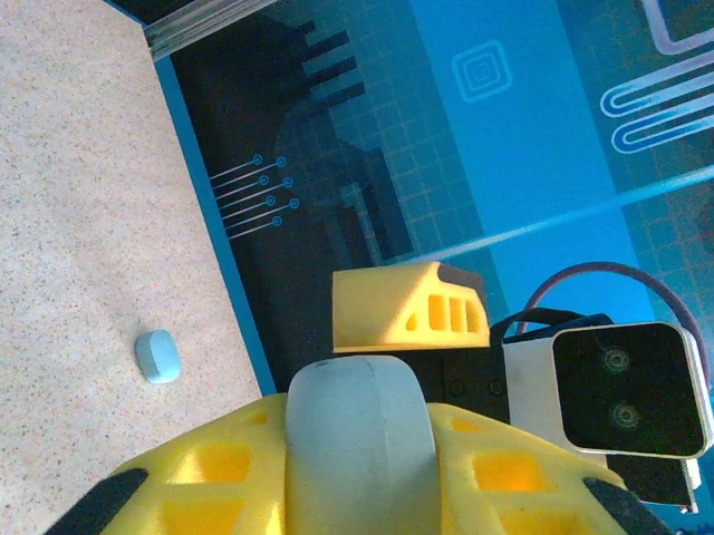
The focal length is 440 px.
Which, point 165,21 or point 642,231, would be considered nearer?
point 642,231

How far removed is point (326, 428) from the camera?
0.070 meters

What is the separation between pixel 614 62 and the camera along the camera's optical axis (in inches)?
23.76

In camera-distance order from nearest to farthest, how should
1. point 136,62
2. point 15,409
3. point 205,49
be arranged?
point 15,409, point 136,62, point 205,49

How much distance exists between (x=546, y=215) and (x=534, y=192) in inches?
1.51

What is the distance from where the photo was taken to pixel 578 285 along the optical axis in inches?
25.20

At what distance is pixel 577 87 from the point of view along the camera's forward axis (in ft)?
2.024

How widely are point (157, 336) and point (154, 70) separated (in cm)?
44.6

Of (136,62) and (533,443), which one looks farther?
(136,62)

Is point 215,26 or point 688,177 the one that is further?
point 215,26

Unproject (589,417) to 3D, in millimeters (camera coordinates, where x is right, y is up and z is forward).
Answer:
(81, -52, 149)

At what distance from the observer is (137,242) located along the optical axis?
530 millimetres

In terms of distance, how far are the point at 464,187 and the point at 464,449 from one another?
0.633m

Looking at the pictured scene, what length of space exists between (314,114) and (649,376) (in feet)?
2.149

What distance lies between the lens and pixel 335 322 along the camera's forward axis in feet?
0.379

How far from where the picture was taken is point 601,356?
5.90 inches

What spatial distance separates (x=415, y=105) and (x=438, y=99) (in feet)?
0.119

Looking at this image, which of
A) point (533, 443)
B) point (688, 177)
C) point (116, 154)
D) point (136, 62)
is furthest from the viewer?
point (136, 62)

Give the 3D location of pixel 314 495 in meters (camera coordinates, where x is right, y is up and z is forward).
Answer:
(-0.006, -0.035, 0.065)

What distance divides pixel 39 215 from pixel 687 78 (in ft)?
2.635

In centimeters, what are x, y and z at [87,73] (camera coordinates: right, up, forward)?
(-33.6, 24.2, 53.6)

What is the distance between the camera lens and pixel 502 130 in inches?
25.39

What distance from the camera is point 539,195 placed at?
641 millimetres
